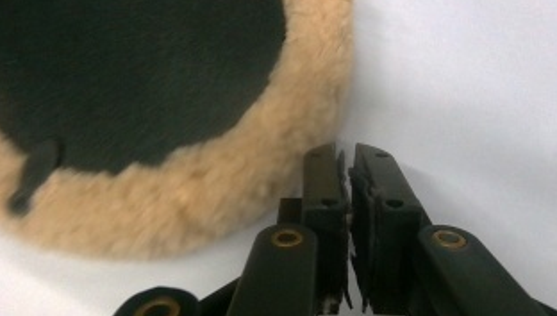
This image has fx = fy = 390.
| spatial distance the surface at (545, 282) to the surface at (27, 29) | 16.8 cm |
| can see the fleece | yes |
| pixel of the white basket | no white basket in view |
